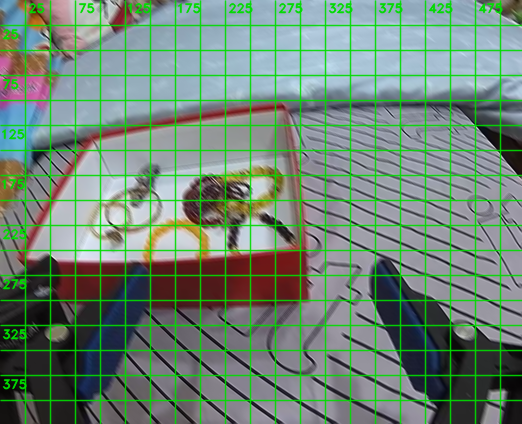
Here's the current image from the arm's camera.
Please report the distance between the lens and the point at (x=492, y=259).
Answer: 21.7 cm.
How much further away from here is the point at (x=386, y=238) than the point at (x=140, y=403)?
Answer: 6.9 cm.
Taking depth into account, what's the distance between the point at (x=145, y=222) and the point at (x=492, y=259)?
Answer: 32.4 cm.
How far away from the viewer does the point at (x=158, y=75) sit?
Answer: 49.8 cm.
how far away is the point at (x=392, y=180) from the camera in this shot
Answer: 29.9 cm.
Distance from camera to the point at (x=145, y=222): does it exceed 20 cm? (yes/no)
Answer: Yes.
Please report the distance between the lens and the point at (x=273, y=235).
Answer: 27.7 cm.
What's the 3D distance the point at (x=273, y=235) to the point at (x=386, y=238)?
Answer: 9.6 cm.
